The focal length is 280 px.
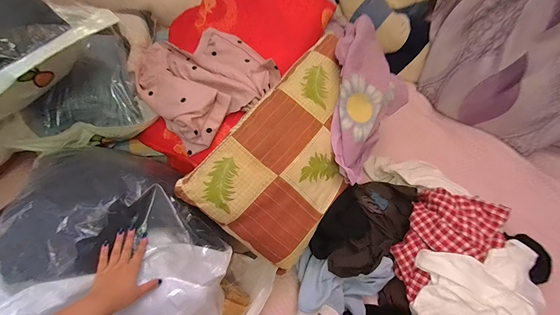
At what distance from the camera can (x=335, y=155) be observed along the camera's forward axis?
66.7 cm

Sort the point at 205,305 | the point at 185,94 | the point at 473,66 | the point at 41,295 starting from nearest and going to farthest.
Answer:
the point at 41,295
the point at 205,305
the point at 185,94
the point at 473,66

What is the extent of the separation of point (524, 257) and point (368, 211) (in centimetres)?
38.3

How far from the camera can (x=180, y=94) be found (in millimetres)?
679

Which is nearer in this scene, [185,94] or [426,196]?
[185,94]

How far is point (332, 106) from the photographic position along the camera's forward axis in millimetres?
690

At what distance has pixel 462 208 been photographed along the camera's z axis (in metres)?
0.703

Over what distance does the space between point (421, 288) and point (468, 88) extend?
2.139 feet

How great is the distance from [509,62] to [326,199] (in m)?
0.699

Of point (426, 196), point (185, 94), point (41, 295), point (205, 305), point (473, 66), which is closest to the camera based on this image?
point (41, 295)

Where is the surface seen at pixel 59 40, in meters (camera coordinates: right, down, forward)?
(-0.468, -0.249, 0.589)

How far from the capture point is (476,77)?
876 millimetres

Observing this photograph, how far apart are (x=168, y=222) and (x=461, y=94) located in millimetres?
976

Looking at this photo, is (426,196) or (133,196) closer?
(133,196)

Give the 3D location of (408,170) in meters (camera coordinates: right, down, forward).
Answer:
(0.403, 0.040, 0.867)

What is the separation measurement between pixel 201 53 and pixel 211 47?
0.041 metres

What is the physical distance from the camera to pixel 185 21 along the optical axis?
3.117ft

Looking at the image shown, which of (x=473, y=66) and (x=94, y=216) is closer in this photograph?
(x=94, y=216)

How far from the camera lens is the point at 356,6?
1032mm

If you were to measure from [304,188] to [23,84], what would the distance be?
0.640 meters

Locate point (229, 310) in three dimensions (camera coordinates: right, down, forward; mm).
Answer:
(-118, 357, 644)

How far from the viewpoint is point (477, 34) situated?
0.893 m

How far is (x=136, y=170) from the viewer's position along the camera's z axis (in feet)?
2.064
